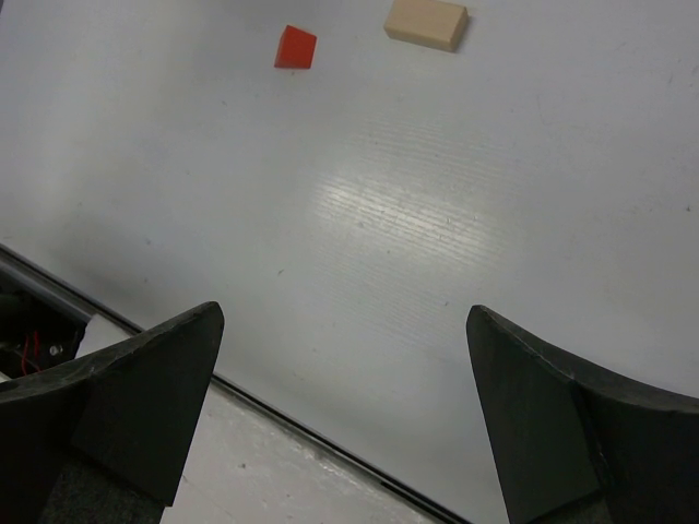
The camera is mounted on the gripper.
From the wrist camera's view, if the gripper slides right, is it moving toward or away from the small red block seen at (297, 44)?
away from
If this photo were printed on clear film and viewed from the front, would the pale tan block seen at (423, 22) be on the left or right of the small red block seen at (297, 44)?
right
Should someone push the pale tan block seen at (423, 22) leftward, as the camera sees it, to bring it within the gripper's reach?
yes
